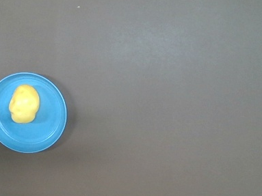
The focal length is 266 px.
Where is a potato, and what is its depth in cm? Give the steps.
Position in the image: (24, 104)
Opposite edges: (17, 123), (31, 86)
Span in pixels = √((31 - 17)² + (123 - 86)²) = 40 px
True span ≈ 9.4 cm
Depth = focal length · true span / span in pixels = 266 · 9.4 / 40 = 62.5 cm
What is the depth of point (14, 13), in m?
0.62
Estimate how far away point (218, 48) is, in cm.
62.4
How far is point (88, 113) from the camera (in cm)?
65.9
